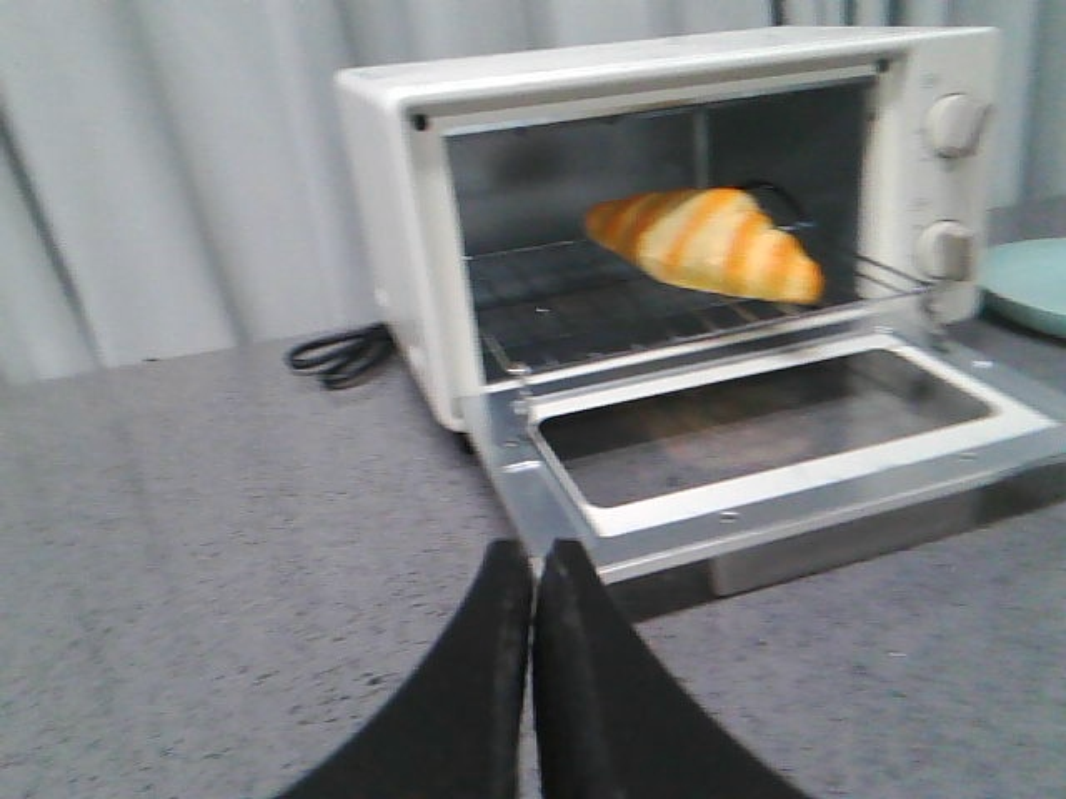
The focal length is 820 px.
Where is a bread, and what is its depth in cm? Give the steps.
Pixel: (708, 245)
Opposite edges: (699, 291), (713, 189)
Apparent span = √((713 - 699)² + (291 - 189)²) = 103 px
Actual span ≈ 5.9 cm
Depth = focal length · actual span / apparent span = 820 · 5.9 / 103 = 47.0 cm
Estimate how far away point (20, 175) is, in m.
0.58
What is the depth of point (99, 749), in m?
0.30
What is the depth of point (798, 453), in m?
0.45
